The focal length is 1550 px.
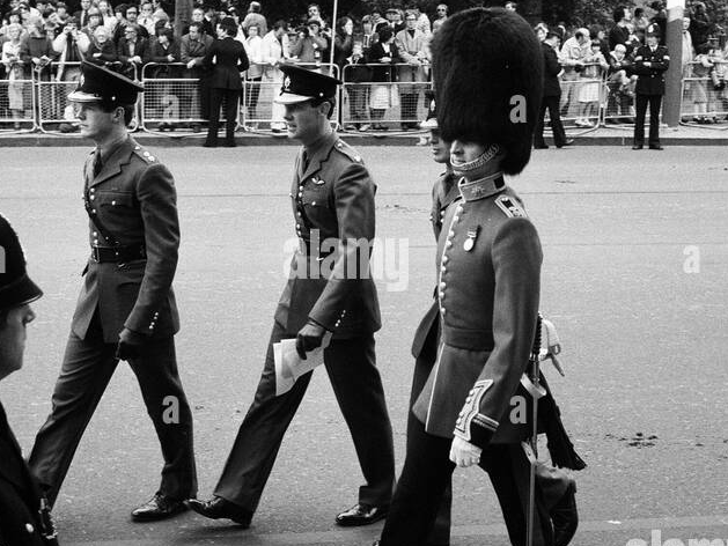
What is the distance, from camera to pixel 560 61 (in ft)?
82.1

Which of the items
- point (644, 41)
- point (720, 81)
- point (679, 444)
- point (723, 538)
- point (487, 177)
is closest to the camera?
point (487, 177)

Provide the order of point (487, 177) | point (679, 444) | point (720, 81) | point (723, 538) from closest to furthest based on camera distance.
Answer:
point (487, 177) → point (723, 538) → point (679, 444) → point (720, 81)

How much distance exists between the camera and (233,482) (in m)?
6.05

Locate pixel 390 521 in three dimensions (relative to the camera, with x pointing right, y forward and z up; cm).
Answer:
(8, 475, -76)

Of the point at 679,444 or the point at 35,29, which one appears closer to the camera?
the point at 679,444

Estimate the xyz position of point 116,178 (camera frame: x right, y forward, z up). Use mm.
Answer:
(-1003, 6275, 382)

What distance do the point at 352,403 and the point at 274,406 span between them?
331 mm

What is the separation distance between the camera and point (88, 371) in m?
6.23

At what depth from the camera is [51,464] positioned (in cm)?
609

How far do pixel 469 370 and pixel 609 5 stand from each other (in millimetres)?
35647

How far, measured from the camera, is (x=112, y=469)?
6.80 metres

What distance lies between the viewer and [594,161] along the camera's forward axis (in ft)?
66.3

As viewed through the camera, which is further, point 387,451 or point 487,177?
point 387,451

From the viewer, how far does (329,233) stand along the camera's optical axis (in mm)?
6294

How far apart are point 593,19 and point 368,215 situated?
3396 cm

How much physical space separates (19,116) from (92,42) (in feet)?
5.48

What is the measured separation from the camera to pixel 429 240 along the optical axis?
43.2ft

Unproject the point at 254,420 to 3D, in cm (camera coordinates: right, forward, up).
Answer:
(-44, 611, -58)

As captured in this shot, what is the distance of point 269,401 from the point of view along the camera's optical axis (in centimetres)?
614

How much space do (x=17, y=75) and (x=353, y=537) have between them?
17828 mm

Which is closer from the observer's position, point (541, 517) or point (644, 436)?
point (541, 517)

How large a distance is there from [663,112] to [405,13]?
462 cm
